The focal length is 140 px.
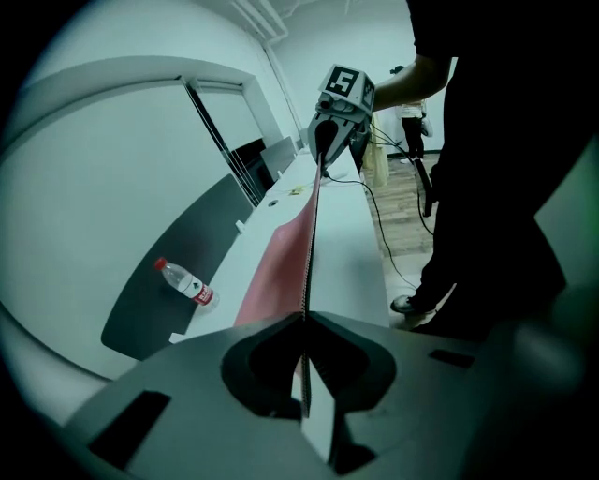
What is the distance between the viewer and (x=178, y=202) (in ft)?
1.786

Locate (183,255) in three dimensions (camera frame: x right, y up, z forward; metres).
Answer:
(-0.419, -0.060, 0.410)

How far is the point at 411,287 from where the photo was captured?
857 millimetres

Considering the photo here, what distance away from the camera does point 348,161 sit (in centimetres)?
87.5

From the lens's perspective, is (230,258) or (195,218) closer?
(195,218)

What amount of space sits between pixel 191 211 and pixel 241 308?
0.398m

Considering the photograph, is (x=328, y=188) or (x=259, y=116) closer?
(x=328, y=188)

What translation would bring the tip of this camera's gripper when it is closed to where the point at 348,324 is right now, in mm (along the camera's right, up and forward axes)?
(20, 1, -34)

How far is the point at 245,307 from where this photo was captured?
37.2 cm

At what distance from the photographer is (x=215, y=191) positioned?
551mm

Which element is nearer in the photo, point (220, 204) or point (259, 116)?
point (220, 204)

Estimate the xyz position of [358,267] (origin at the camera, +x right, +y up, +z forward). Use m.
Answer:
(0.144, -0.074, 0.341)

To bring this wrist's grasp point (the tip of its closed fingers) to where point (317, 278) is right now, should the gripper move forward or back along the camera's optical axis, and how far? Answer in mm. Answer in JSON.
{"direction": "forward", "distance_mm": 249}

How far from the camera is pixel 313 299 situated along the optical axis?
0.325 meters

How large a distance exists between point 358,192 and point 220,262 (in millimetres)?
679

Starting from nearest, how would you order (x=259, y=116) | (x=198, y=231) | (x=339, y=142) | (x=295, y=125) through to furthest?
(x=339, y=142), (x=198, y=231), (x=259, y=116), (x=295, y=125)

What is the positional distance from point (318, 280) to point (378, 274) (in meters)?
0.150

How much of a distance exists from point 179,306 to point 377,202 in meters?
2.027

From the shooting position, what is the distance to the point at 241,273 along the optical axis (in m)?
0.483

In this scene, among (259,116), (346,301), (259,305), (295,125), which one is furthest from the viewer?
(295,125)

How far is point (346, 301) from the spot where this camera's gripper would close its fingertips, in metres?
0.225

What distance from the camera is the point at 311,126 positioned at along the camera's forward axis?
0.246 metres

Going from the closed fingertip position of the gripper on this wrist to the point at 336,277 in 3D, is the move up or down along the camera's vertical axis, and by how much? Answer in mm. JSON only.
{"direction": "down", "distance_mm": 47}

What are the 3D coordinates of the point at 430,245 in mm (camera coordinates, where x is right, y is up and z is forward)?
(1146, -59, 1007)

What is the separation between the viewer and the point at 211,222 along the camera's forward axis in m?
0.532

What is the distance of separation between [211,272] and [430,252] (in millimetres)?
1548

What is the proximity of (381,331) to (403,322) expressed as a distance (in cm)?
103.3
